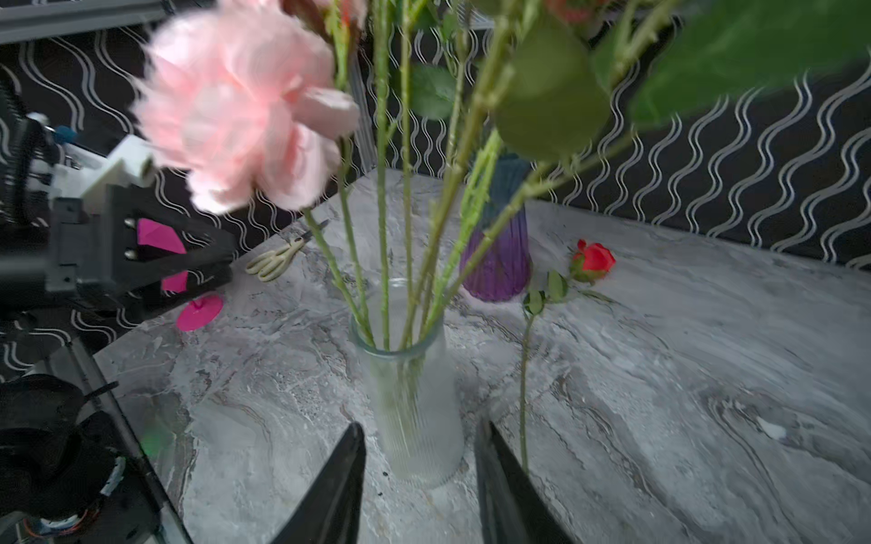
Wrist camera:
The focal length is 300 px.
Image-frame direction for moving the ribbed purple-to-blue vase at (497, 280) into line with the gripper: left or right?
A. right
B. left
B
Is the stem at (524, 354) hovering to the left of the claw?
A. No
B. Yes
A
